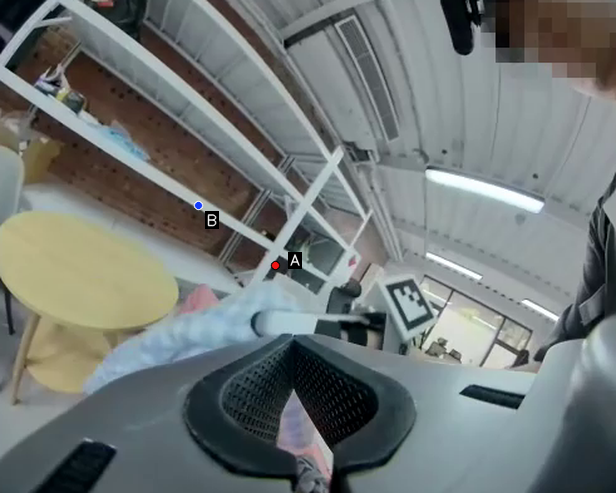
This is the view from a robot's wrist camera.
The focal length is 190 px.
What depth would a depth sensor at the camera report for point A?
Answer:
Depth: 2.56 m.
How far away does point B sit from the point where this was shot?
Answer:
Approximately 0.97 m.
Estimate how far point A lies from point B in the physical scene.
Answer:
roughly 1.68 m
